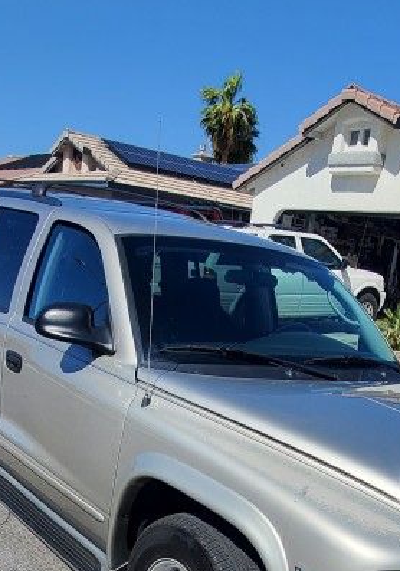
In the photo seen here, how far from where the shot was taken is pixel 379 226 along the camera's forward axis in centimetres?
2083

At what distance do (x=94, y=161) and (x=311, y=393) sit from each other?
23893mm

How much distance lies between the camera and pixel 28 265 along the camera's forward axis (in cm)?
361

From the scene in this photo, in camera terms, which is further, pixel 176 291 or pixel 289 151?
pixel 289 151

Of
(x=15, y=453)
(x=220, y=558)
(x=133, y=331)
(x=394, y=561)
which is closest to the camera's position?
(x=394, y=561)

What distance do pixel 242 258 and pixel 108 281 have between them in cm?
81

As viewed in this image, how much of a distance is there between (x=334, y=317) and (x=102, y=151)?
2215 cm

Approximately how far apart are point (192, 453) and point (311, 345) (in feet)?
3.56

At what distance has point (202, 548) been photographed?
225 cm

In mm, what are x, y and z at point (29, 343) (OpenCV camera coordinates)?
(-814, 276, 3342)

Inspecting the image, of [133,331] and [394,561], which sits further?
[133,331]

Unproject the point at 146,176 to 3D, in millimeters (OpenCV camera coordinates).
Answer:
(-1758, -3602, 22795)

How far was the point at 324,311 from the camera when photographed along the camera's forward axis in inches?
142

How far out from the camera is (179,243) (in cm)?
330

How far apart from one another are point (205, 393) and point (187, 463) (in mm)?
280

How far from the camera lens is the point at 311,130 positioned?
17272mm

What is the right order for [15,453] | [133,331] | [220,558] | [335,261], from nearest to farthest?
[220,558], [133,331], [15,453], [335,261]

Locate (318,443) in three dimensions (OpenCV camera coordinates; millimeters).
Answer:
(379, 504, 2165)

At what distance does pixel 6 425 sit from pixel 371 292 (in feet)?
42.0

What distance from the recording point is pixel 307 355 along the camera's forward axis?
3080mm

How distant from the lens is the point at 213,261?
341 cm

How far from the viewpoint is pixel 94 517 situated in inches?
110

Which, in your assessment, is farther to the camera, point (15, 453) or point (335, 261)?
point (335, 261)
